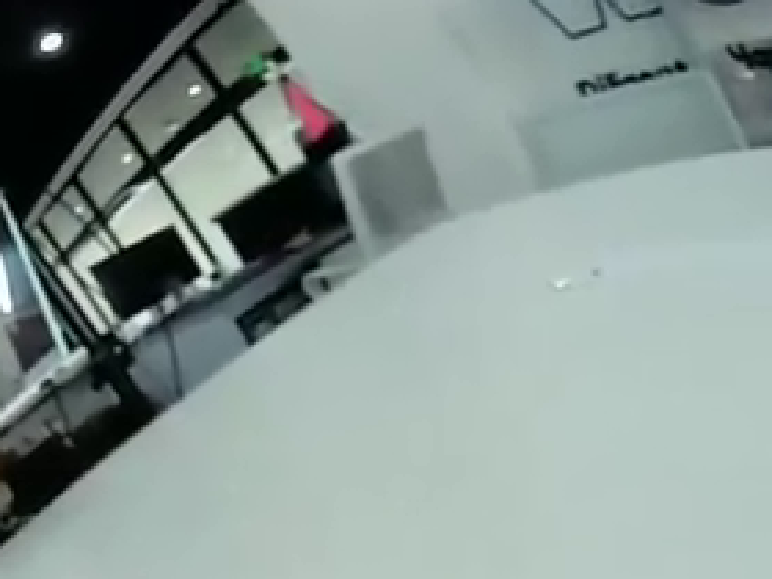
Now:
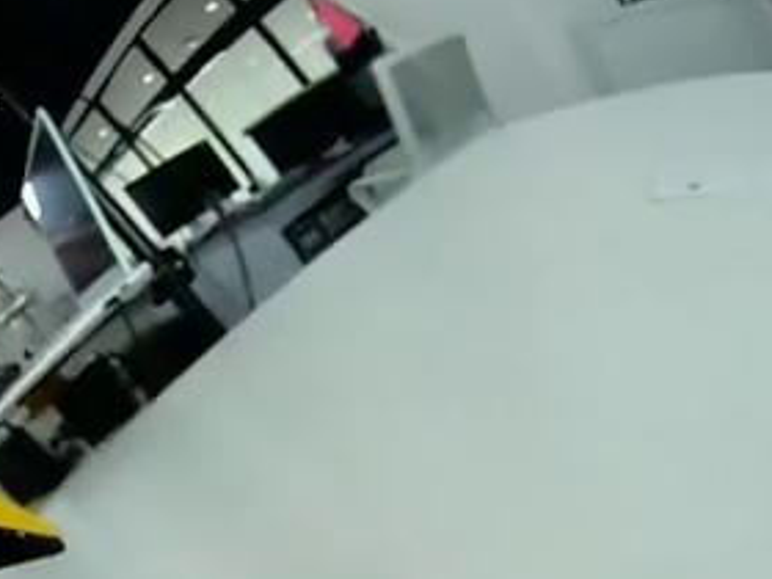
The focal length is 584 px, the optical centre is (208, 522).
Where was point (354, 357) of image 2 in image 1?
[260, 441]
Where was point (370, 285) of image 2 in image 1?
[291, 374]
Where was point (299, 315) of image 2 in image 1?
[228, 400]
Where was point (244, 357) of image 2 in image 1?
[172, 437]
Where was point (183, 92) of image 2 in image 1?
[158, 175]
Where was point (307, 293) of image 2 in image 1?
[238, 379]
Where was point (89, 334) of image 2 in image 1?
[25, 413]
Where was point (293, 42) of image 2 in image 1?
[267, 132]
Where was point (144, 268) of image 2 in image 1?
[81, 353]
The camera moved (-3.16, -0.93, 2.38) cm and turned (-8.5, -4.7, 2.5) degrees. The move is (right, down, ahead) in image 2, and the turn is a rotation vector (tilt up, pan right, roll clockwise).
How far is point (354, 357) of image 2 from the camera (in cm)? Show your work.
In image 1: (260, 441)
Lens distortion: too large to triangulate
Estimated depth ≈ 37.7 cm
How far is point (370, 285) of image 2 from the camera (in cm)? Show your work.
In image 1: (291, 374)
Lens distortion: too large to triangulate
Estimated depth ≈ 47.1 cm
